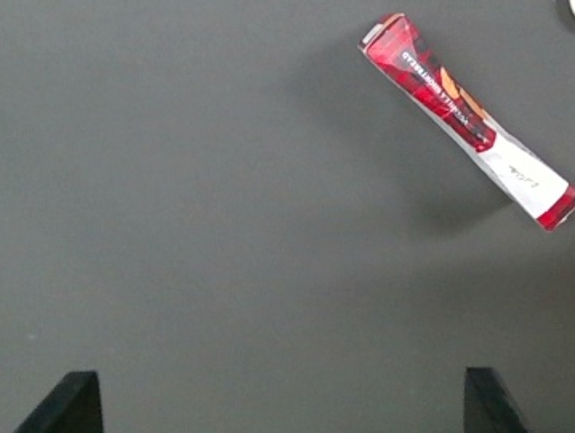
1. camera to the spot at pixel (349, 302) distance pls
62.7 centimeters
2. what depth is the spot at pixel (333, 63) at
56.3 centimeters
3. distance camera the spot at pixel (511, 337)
62.9 centimeters
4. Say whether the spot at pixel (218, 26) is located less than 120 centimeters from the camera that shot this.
Yes
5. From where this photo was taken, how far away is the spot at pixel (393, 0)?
54.5 centimeters
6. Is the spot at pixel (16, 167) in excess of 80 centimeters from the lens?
No
